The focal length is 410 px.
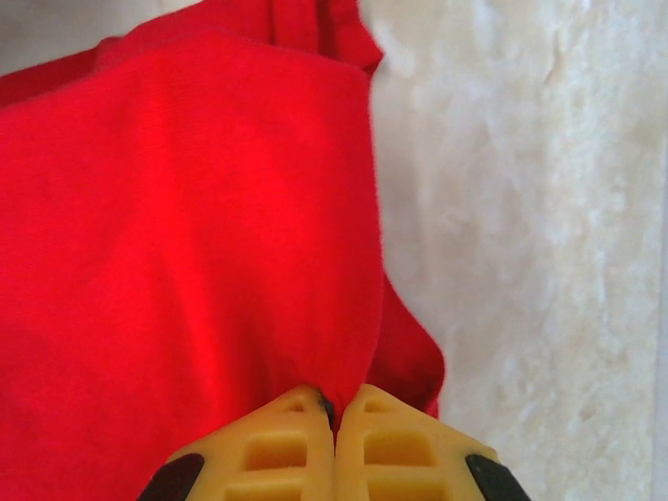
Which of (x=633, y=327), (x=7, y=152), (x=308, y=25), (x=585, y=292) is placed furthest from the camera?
(x=633, y=327)

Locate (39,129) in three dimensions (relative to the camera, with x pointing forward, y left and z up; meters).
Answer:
(0.119, 0.086, 0.037)

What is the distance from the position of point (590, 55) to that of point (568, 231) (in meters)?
0.100

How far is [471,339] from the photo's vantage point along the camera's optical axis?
0.218 meters

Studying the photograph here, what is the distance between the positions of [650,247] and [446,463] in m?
0.304

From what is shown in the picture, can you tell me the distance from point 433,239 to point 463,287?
0.109ft

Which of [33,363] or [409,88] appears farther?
[409,88]

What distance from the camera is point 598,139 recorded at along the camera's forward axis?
0.798 ft

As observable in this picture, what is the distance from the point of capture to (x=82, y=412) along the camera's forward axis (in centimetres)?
13.5

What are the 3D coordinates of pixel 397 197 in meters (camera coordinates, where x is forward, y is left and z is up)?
(0.186, -0.028, 0.026)

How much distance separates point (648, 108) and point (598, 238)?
0.091 metres

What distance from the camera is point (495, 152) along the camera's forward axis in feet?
0.684

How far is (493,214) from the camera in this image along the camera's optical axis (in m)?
0.214

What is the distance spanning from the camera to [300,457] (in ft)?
0.233

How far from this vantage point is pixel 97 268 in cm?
12.8

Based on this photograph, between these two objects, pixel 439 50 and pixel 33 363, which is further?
pixel 439 50

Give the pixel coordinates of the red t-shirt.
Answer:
[188,210]

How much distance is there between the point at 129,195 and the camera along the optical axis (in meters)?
0.125
